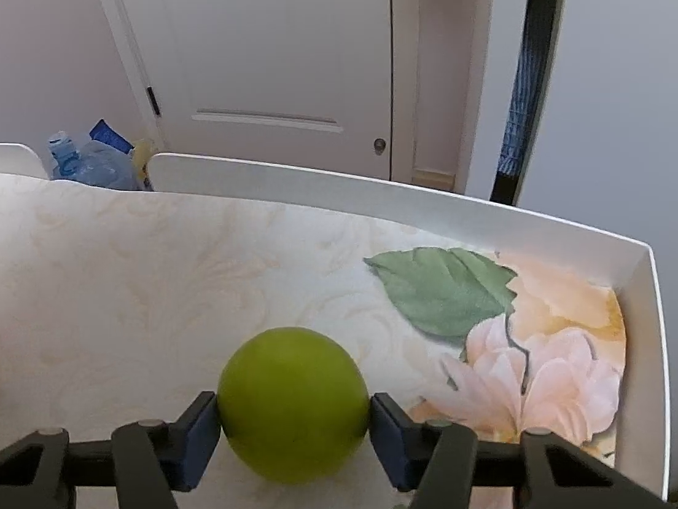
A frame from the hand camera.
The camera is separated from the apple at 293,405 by 12.0cm.
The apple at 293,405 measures 4.3cm across.
